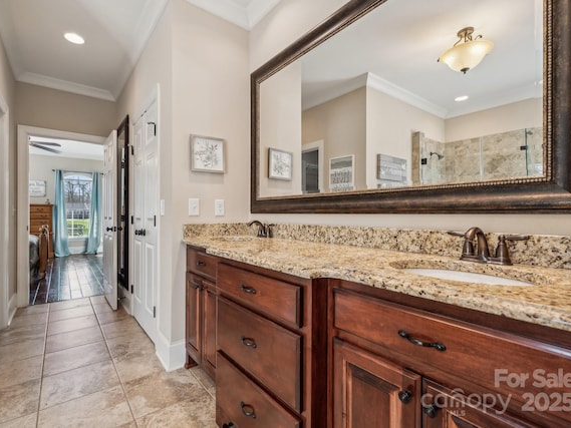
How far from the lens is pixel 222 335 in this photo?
4.66 ft

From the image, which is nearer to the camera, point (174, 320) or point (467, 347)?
point (467, 347)

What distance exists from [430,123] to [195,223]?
159 centimetres

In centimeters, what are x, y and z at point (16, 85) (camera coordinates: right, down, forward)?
(-312, -149, 330)

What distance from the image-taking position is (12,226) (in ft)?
10.3

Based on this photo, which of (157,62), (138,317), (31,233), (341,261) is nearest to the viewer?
(341,261)

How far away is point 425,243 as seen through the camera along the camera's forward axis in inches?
50.6

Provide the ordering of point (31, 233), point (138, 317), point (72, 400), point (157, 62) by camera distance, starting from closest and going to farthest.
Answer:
point (72, 400), point (157, 62), point (138, 317), point (31, 233)

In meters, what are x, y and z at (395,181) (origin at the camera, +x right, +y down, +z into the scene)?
(0.54, -0.16, 1.46)

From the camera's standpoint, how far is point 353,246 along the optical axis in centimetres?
158

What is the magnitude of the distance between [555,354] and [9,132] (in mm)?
4311

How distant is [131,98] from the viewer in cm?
310

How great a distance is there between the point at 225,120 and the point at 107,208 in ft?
7.26

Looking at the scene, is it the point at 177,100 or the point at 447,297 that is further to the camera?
the point at 177,100

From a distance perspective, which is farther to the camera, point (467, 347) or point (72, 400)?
point (72, 400)

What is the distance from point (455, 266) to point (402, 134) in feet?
2.26

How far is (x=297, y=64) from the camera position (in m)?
1.97

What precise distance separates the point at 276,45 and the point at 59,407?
105 inches

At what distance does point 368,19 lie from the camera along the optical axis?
5.03 feet

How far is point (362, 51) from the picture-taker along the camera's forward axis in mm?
1592

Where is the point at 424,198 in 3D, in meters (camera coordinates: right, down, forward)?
(0.62, -0.07, 1.32)

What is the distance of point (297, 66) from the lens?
6.49 ft

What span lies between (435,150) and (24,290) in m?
4.26
